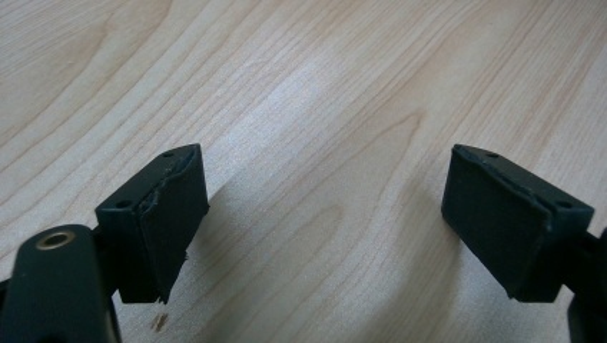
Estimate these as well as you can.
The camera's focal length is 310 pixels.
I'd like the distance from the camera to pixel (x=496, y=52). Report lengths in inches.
5.2 inches.
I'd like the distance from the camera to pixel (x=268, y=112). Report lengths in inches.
4.7 inches.
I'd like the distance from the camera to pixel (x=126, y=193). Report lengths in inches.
2.6 inches.
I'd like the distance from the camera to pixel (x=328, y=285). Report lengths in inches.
3.7 inches.
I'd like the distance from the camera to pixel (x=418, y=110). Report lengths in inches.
4.7 inches.
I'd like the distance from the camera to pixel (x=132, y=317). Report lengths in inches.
3.5 inches.
